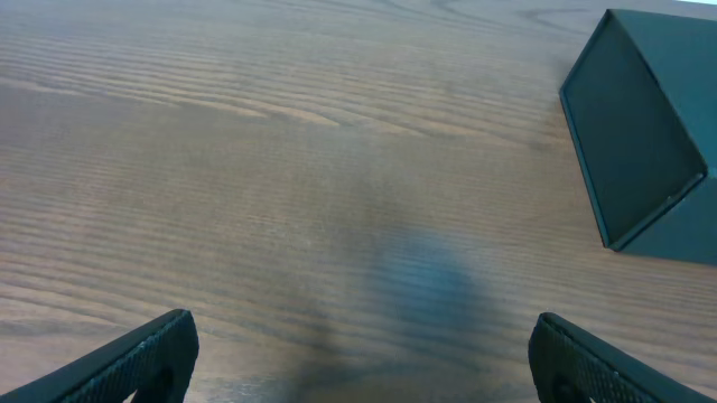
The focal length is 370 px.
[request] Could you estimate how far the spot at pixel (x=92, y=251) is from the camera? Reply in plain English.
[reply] The depth of the spot at pixel (x=92, y=251) is 0.222 m.
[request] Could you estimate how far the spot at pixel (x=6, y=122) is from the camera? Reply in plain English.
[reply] The depth of the spot at pixel (x=6, y=122) is 0.283 m.
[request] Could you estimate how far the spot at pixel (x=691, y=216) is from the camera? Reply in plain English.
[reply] The depth of the spot at pixel (x=691, y=216) is 0.206 m.
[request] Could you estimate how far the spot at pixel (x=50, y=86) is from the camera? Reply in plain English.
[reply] The depth of the spot at pixel (x=50, y=86) is 0.312 m.
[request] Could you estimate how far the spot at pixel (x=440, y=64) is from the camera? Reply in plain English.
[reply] The depth of the spot at pixel (x=440, y=64) is 0.372 m.
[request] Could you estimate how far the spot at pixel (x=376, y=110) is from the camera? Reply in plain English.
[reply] The depth of the spot at pixel (x=376, y=110) is 0.320 m.
